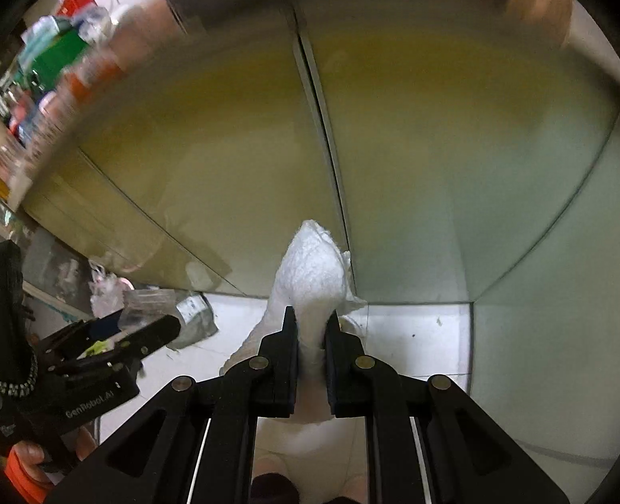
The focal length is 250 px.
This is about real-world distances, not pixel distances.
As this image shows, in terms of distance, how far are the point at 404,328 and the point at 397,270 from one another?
286 millimetres

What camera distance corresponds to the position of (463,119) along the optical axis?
13.6 centimetres

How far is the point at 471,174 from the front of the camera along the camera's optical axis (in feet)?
0.595

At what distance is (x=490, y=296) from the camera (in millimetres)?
463

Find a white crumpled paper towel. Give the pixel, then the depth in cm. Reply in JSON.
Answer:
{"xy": [313, 270], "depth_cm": 12.0}

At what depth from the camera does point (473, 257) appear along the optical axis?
31.3 cm

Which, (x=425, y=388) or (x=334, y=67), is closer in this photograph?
(x=425, y=388)

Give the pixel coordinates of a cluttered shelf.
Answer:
(45, 70)

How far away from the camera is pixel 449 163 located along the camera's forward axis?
179 mm

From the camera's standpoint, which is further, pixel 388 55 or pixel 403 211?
pixel 403 211

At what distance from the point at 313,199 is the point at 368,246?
0.118 metres

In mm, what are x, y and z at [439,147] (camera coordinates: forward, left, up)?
(166, -105, 84)

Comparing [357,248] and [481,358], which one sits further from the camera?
[481,358]

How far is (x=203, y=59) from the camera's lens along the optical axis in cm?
11.8

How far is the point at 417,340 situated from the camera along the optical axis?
22.58 inches

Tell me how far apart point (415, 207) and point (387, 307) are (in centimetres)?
44.5

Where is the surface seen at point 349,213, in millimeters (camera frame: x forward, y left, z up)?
(270, -43, 43)

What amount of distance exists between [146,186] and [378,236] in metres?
0.306

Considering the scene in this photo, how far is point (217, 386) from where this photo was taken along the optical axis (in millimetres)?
65
